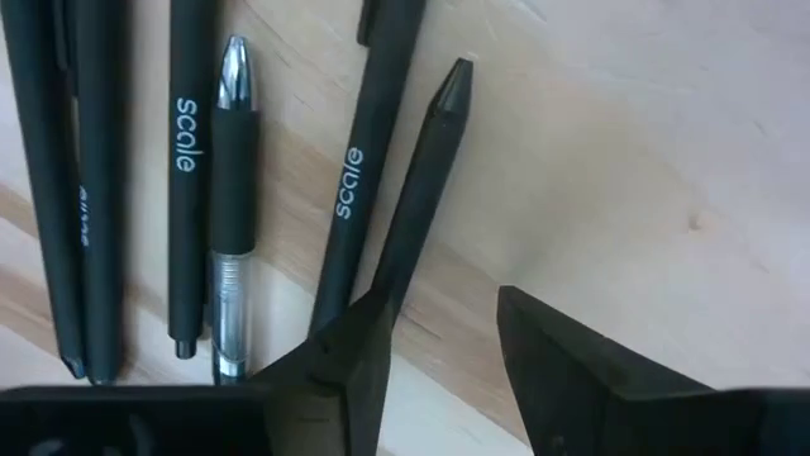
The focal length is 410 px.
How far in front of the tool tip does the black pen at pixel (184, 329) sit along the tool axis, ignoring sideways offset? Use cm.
roughly 0.8 centimeters
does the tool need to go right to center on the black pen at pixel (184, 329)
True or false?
false
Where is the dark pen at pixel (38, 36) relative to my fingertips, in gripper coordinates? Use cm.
left 9.6 centimeters, up 6.5 centimeters, forward 0.9 centimeters
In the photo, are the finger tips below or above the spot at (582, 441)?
above
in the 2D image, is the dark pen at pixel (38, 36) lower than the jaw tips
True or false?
false
